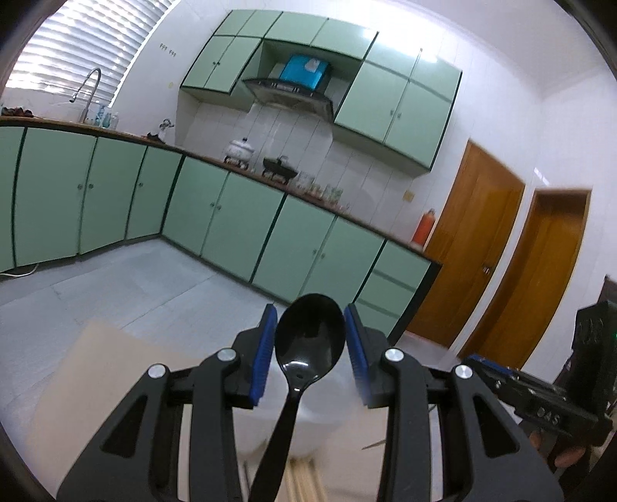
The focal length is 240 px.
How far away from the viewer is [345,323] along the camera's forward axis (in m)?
0.111

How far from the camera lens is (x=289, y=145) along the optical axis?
6.651 ft

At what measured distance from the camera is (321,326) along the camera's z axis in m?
0.113

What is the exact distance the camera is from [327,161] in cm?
200.8

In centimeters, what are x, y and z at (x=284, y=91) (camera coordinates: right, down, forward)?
(-20.1, -125.0, 151.8)

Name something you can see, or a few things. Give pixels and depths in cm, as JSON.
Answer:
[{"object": "black plastic spoon", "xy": [305, 348], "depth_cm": 10.9}]

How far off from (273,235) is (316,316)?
154.6 cm

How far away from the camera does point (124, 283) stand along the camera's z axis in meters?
1.047

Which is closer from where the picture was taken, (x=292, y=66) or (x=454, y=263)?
(x=292, y=66)

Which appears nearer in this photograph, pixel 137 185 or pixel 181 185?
pixel 137 185

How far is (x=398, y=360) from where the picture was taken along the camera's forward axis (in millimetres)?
75

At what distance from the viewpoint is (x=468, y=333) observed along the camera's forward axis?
203.7cm

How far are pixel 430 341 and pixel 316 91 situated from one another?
2.573 meters

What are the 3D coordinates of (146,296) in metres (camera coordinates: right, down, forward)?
(-0.907, 0.238, 1.072)

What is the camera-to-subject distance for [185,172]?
1.642m

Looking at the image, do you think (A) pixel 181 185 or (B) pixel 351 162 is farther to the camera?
(B) pixel 351 162

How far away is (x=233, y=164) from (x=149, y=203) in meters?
0.759

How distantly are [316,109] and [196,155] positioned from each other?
104.0 centimetres
